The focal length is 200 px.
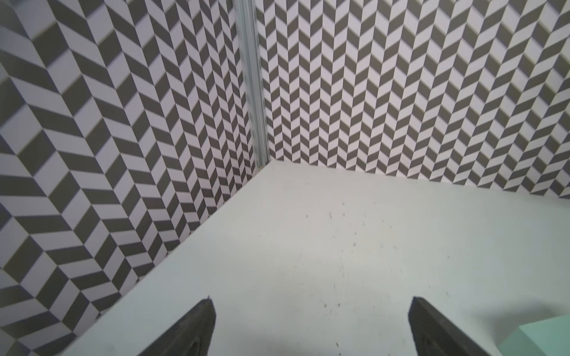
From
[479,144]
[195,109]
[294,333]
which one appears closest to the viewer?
[294,333]

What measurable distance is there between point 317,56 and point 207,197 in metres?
0.364

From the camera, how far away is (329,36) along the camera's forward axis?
408mm

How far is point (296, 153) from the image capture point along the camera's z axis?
21.61 inches

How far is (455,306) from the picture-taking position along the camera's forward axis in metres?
0.218

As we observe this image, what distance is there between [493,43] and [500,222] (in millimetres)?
294

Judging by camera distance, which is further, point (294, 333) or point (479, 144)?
point (479, 144)

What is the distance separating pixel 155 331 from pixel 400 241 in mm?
330

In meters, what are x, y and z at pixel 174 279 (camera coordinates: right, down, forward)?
(-0.153, 0.119, 0.260)

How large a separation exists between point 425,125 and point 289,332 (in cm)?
45.7

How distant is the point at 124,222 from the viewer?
0.879 feet

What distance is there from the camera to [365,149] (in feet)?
1.620

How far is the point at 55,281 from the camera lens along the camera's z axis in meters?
0.210

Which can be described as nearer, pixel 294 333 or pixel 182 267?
pixel 294 333

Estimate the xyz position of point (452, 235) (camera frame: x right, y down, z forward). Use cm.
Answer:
(25.2, 7.7, 31.4)

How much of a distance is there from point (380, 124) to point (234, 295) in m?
0.433

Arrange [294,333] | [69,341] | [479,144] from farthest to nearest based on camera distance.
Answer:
[479,144], [69,341], [294,333]

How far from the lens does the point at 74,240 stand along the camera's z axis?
0.719 ft

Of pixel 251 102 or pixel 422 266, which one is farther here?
pixel 251 102

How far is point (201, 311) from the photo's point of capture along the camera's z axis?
78 mm

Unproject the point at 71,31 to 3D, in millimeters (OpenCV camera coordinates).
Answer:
(-217, -139, 196)

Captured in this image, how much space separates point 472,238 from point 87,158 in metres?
0.524

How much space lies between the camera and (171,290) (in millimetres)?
247
